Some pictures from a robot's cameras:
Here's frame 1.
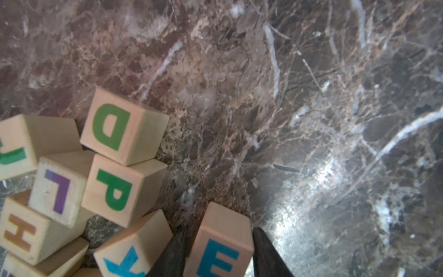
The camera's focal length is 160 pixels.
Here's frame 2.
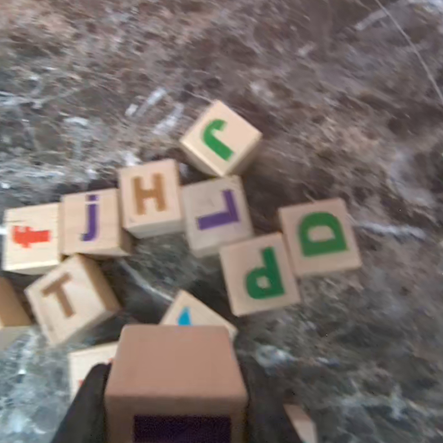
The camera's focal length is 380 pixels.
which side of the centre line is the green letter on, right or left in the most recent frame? right
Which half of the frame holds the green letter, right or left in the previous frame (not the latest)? left
